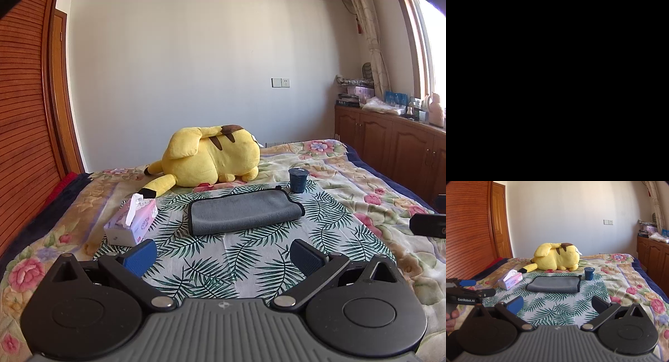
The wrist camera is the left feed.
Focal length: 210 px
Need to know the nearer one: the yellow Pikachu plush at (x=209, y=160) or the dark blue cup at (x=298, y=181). The dark blue cup.
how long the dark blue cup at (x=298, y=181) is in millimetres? 84 millimeters.
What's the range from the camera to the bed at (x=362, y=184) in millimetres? 690 millimeters.
